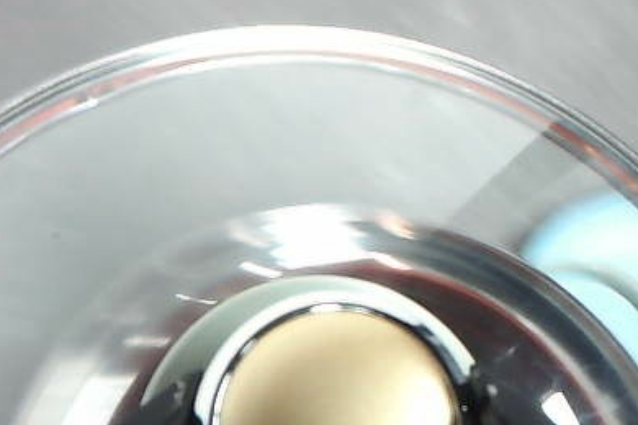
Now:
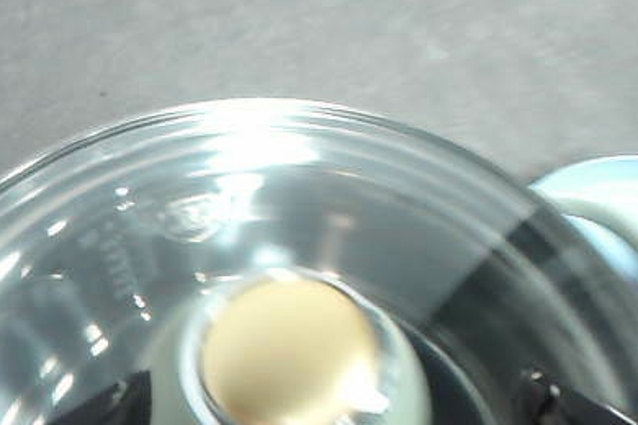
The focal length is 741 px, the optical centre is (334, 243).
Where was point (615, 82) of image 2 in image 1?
[616, 114]
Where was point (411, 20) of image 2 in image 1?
hidden
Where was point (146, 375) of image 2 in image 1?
on the gripper
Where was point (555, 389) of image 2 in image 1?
on the gripper
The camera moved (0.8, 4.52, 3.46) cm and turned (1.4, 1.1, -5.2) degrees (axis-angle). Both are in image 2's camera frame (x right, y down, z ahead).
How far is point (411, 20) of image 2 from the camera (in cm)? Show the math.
Match in image 1: hidden, so can't triangulate
Estimated depth ≈ 49.5 cm
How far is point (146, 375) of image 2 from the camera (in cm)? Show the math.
Match in image 1: it moves with the camera, so can't triangulate
Estimated depth ≈ 13.1 cm
